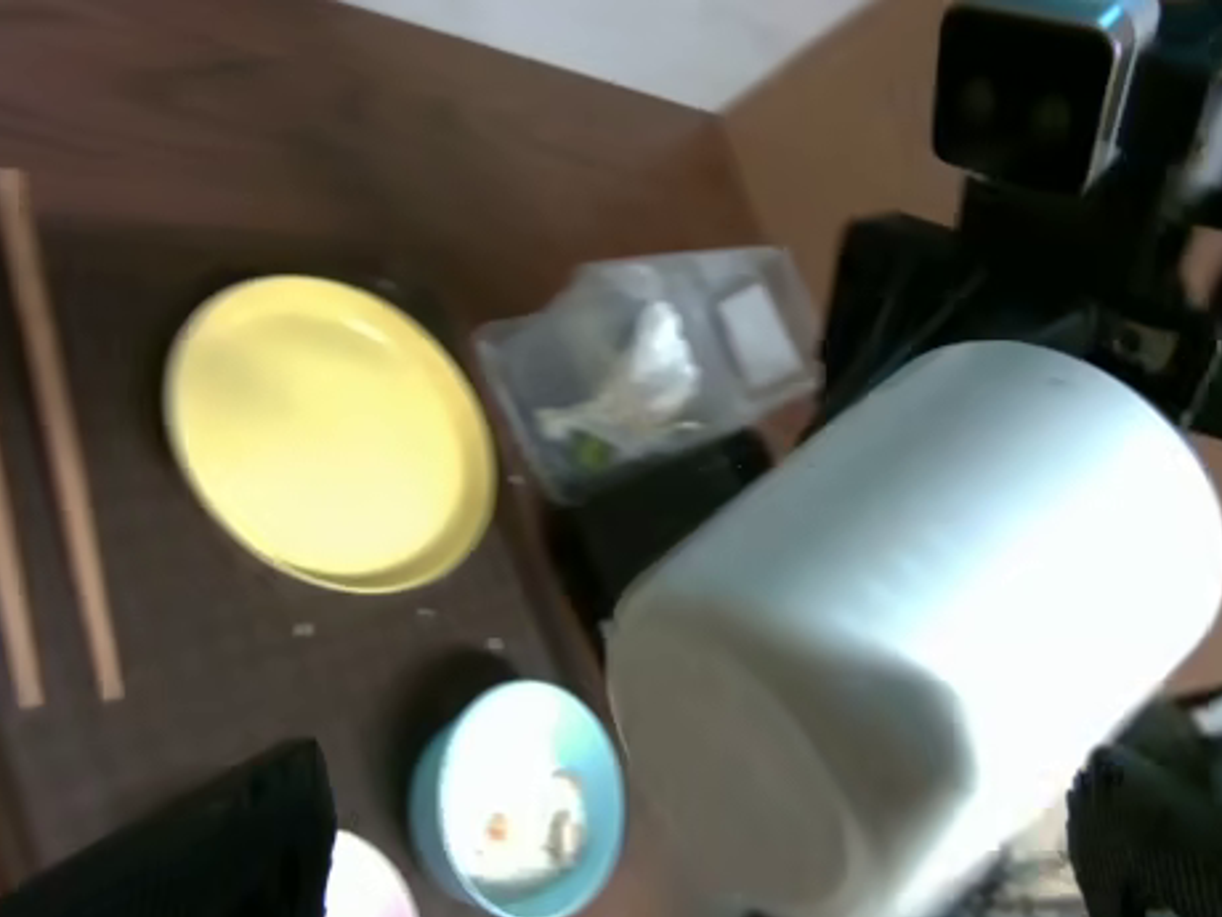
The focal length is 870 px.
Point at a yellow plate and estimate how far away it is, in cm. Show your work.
Pixel: (330, 437)
Edges: (201, 306), (456, 561)
Size in pixels = √((456 - 201)² + (561 - 306)²) = 361 px
True size ≈ 18.7 cm
Depth = focal length × true size / size in pixels = 870 × 18.7 / 361 = 45.1 cm
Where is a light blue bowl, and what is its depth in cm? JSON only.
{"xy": [524, 726], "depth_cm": 48.9}
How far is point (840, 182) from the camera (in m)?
1.002
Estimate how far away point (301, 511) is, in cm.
45.1
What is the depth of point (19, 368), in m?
0.375
